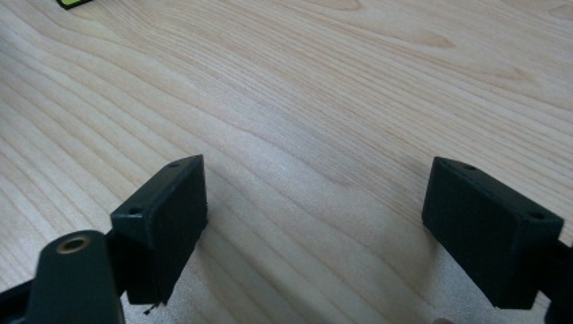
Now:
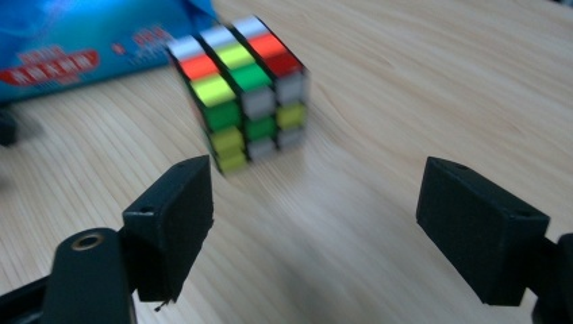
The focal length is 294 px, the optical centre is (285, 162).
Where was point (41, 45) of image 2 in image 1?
out of view
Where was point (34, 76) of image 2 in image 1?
out of view
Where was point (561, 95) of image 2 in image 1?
out of view
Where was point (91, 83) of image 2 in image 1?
out of view
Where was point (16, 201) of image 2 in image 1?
out of view
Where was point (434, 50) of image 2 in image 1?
out of view
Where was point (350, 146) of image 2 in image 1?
out of view
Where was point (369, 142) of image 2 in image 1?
out of view
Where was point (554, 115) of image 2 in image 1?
out of view
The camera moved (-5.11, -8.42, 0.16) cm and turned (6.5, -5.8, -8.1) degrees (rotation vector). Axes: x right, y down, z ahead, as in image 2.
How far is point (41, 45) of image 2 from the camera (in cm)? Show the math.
Match in image 1: out of view, so can't triangulate
Depth ≈ 18.3 cm
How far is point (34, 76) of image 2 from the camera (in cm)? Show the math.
Match in image 1: out of view, so can't triangulate
Depth ≈ 19.4 cm
